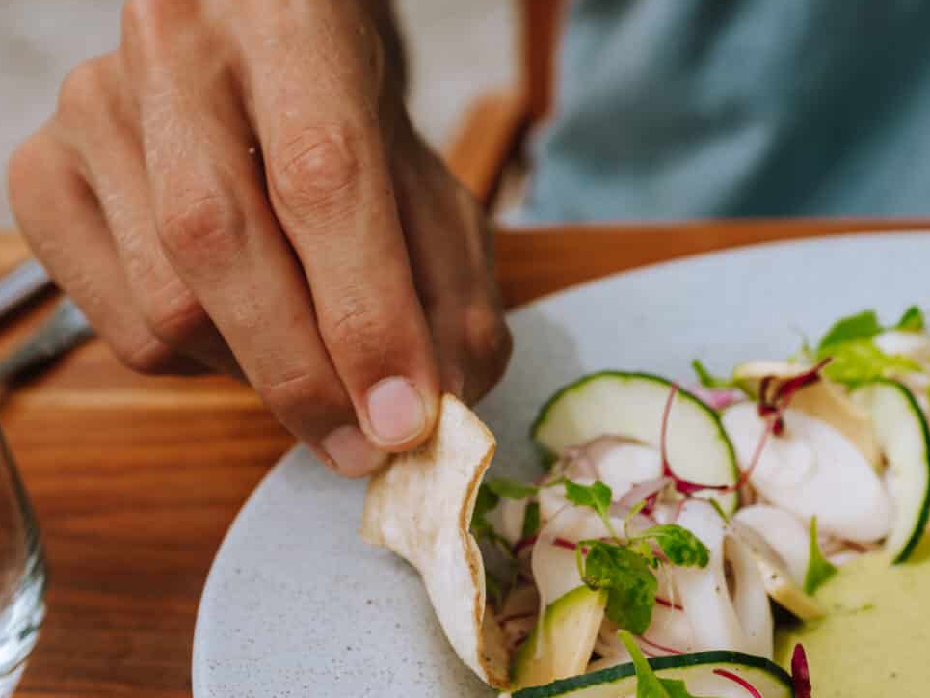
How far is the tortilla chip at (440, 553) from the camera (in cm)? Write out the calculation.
Endpoints: (455, 398), (472, 672)
Real size ≈ 4.6 cm
Apparent size = √((472 − 455)² + (672 − 398)²) = 275 px
Focal length ≈ 1940 px
Depth = focal length × real size ÷ apparent size = 1940 × 4.6 ÷ 275 = 32.5 cm
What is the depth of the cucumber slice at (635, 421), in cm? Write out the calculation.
Endpoints: (533, 429), (738, 473)
Real size ≈ 4.0 cm
Apparent size = √((738 − 533)² + (473 − 429)²) = 210 px
Depth = focal length × real size ÷ apparent size = 1940 × 4.0 ÷ 210 = 37.0 cm
